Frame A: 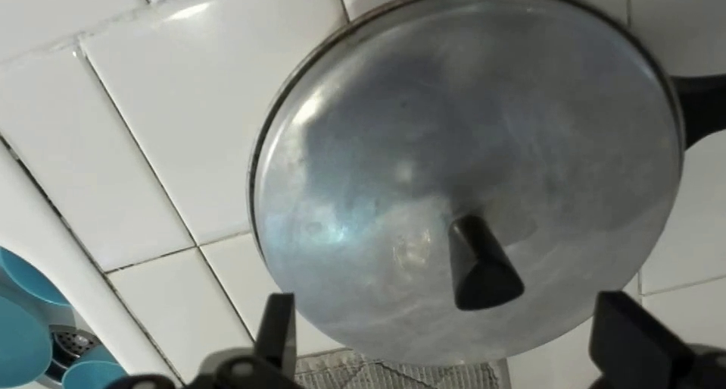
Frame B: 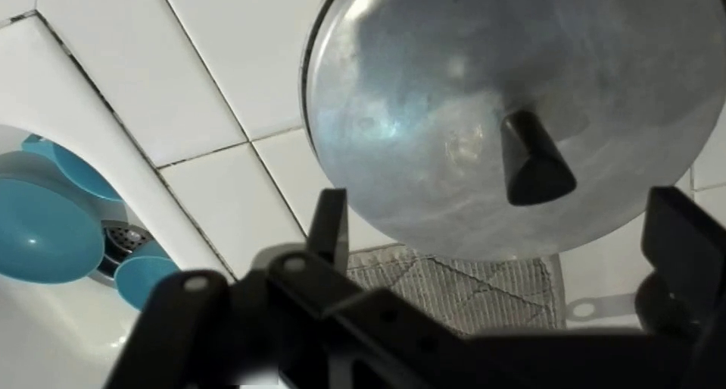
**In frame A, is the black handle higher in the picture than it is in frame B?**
no

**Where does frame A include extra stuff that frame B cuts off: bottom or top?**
top

